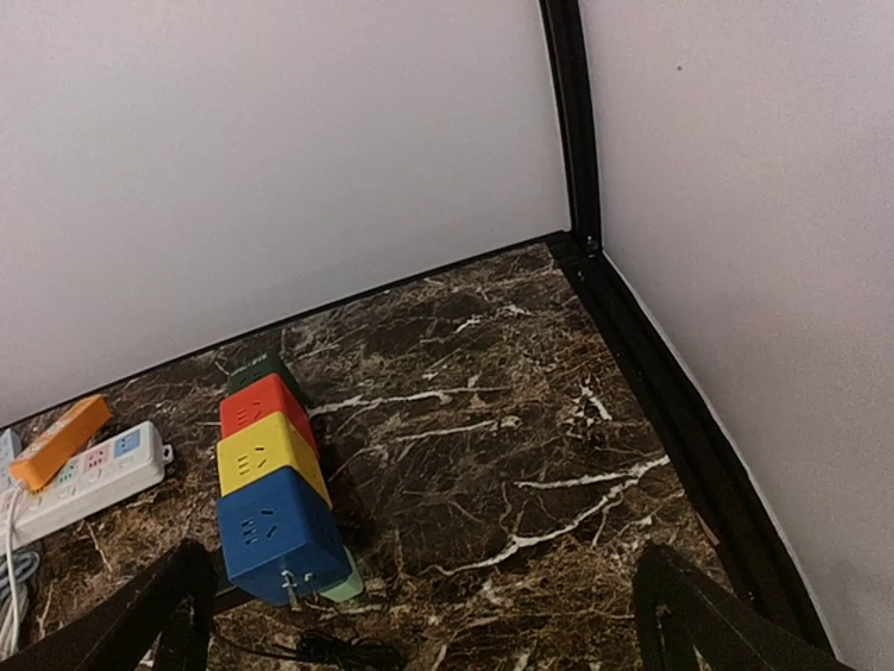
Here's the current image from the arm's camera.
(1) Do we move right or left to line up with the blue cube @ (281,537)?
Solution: left
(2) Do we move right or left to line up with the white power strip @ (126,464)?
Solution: left
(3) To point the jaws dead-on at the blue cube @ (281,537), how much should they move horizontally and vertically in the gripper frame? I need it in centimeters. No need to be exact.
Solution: left: 9 cm; down: 12 cm
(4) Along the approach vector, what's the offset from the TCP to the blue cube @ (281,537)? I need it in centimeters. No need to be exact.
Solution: about 11 cm
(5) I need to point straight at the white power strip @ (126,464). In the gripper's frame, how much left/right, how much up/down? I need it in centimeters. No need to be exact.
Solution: left: 30 cm; down: 19 cm
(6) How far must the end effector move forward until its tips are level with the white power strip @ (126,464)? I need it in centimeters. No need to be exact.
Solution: about 24 cm
